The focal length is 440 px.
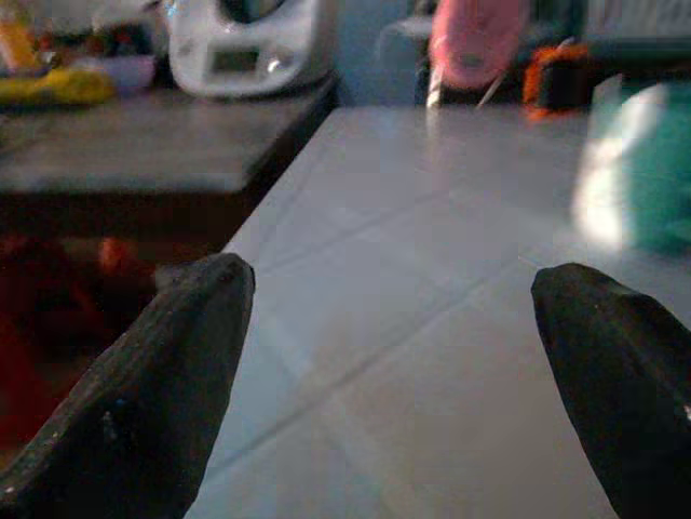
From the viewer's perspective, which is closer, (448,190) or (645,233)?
(645,233)

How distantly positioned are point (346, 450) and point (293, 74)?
71.9 centimetres

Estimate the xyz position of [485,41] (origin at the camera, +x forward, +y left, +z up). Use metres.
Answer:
(0.614, -0.197, 0.297)

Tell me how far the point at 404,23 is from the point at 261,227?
0.60 m

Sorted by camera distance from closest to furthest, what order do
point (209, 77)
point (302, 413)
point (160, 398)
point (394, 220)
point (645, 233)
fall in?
point (160, 398) → point (302, 413) → point (645, 233) → point (394, 220) → point (209, 77)

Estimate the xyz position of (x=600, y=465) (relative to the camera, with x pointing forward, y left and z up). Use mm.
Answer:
(76, -45, -37)

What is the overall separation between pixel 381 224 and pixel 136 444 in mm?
305

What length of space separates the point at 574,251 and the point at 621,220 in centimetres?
4.4

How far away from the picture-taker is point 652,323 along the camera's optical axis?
6.9 centimetres

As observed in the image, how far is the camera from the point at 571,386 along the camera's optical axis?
85 millimetres

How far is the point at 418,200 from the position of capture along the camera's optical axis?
0.39 meters

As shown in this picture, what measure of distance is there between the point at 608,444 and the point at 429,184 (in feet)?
1.21

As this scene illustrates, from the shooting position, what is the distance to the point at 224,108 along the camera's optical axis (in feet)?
2.46

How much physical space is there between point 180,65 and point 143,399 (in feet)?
2.92

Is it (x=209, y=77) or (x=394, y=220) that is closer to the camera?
(x=394, y=220)

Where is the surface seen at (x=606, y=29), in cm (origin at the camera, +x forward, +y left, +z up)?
(63.0, -37.7, 32.2)

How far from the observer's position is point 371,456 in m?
0.17

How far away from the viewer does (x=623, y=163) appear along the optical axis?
25.0 cm

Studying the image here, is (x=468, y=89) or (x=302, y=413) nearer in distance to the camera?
(x=302, y=413)

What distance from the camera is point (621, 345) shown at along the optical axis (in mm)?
69

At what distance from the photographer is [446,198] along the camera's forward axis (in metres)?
0.39

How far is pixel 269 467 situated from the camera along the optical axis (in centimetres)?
17.1

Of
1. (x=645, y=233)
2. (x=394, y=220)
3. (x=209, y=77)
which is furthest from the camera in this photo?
(x=209, y=77)
